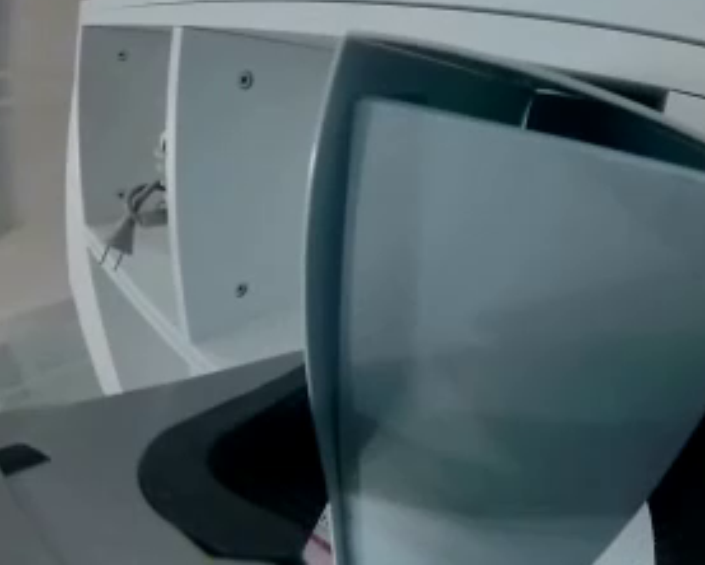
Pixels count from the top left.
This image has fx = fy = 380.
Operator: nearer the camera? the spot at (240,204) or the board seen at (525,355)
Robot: It's the board seen at (525,355).
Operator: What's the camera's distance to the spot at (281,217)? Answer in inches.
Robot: 15 in.
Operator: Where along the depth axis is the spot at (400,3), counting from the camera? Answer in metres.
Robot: Around 0.12 m.
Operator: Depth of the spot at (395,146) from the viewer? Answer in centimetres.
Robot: It's about 5 cm away.
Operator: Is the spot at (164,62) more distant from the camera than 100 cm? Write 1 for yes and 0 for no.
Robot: 0
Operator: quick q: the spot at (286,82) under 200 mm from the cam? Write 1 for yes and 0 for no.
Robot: 0
